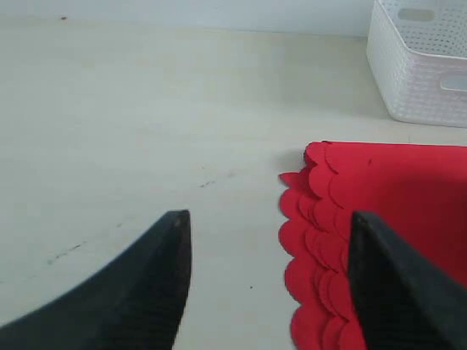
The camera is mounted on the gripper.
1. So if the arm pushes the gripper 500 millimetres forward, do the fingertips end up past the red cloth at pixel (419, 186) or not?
yes
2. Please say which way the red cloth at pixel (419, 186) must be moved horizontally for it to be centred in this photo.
left
